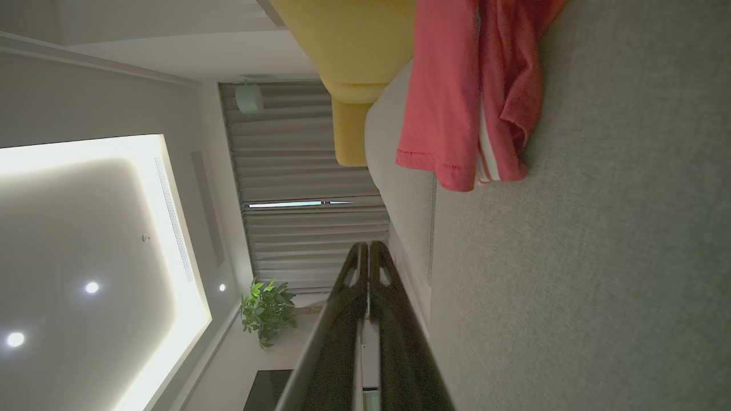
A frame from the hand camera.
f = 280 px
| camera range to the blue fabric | Not in frame |
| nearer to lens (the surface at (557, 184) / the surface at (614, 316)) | The surface at (614, 316) |
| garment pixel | (474, 103) |
